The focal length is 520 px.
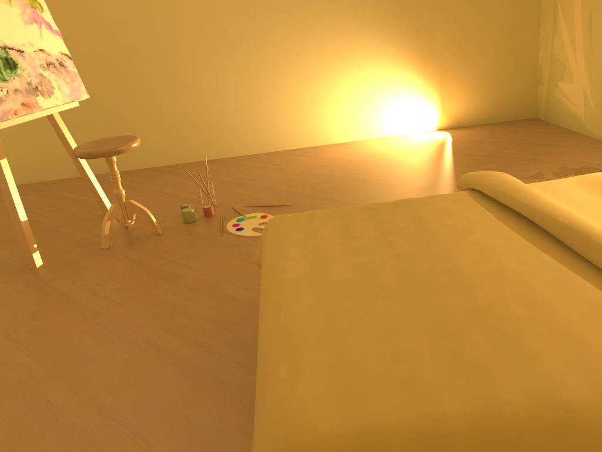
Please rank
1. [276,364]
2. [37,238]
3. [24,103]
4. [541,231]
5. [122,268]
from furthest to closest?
1. [37,238]
2. [24,103]
3. [122,268]
4. [541,231]
5. [276,364]

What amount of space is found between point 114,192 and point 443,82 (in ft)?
9.60

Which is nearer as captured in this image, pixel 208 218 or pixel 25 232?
pixel 25 232

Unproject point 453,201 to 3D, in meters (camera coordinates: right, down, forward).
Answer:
(0.50, -0.08, 1.72)

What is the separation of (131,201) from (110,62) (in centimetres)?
186

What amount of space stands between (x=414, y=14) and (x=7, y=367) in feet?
12.5

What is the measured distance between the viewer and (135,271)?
2.55m

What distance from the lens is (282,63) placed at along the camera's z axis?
4314 millimetres

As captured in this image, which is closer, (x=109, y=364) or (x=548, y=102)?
(x=109, y=364)

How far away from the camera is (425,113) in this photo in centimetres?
453

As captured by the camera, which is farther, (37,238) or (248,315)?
(37,238)

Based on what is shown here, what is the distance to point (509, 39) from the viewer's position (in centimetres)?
435

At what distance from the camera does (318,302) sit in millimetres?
1215

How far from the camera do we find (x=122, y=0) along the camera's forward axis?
13.4 feet

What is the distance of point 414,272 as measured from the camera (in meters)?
1.29

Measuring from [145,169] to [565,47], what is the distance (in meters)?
3.53

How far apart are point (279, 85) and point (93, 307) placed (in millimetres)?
2719

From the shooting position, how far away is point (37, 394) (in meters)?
1.72

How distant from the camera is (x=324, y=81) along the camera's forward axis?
439 centimetres

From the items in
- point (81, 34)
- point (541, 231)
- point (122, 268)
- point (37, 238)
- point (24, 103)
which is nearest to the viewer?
point (541, 231)

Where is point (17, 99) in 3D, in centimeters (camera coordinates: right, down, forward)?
(-150, -67, 277)

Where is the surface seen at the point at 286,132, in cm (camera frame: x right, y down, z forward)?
(-13, -81, 452)

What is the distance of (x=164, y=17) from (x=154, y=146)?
1048 mm
